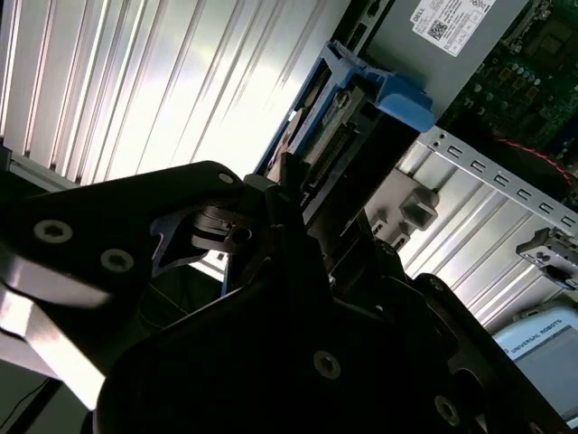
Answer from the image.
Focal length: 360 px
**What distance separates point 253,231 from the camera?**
0.114 meters

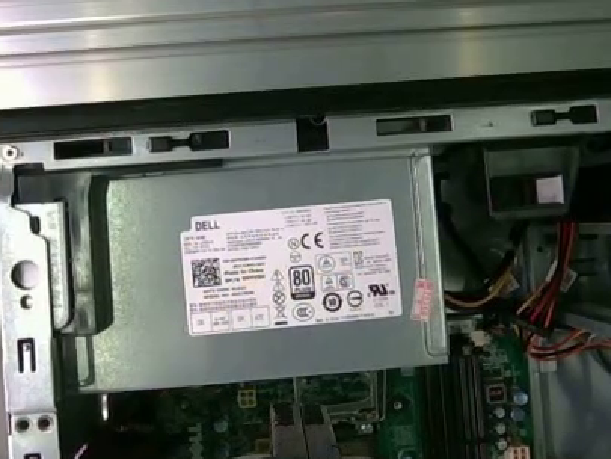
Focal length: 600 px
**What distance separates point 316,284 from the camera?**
0.218 meters

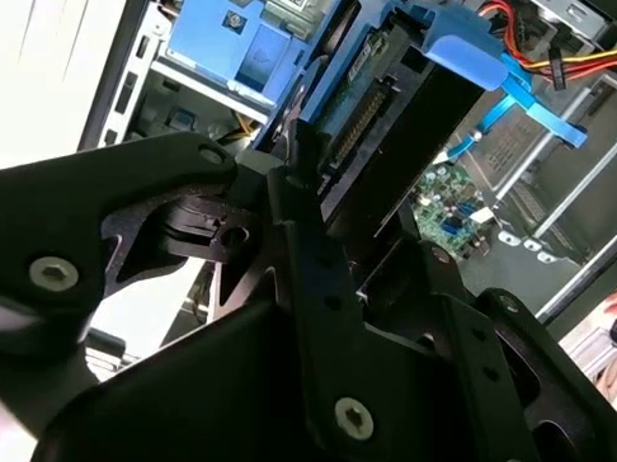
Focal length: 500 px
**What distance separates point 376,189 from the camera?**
0.132 meters

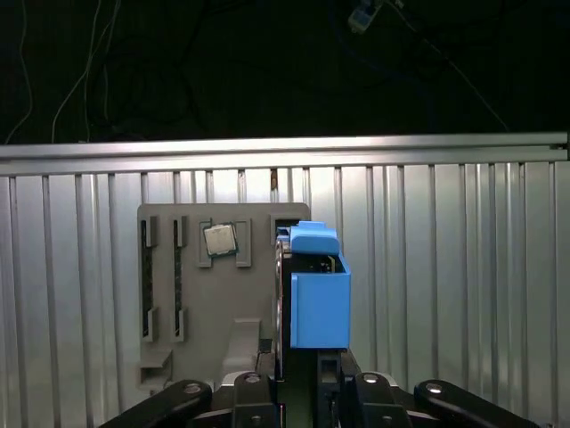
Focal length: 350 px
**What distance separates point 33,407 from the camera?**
0.423 meters

